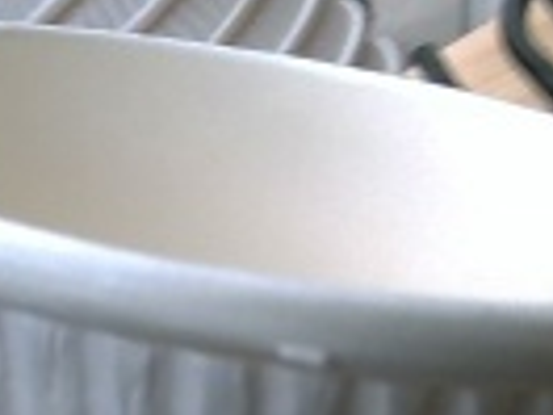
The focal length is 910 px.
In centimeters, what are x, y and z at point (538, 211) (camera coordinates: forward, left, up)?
(10.1, -2.6, -0.1)

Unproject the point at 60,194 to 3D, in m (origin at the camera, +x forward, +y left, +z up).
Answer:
(0.116, 0.028, 0.002)

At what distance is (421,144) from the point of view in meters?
0.113

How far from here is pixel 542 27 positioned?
49.1cm

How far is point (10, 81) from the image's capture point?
4.27 inches

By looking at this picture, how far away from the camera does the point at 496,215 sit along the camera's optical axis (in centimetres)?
10.4

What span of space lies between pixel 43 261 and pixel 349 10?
19.9cm

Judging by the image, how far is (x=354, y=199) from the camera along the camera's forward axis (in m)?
0.120

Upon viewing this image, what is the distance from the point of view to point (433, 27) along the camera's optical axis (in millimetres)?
2101

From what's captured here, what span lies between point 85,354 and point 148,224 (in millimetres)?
77

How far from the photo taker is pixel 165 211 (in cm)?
12.4

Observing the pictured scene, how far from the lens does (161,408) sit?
0.047m

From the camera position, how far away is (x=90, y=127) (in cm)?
11.9

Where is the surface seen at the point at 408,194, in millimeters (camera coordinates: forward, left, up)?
(114, -15, 1)

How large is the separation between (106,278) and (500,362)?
0.020 m
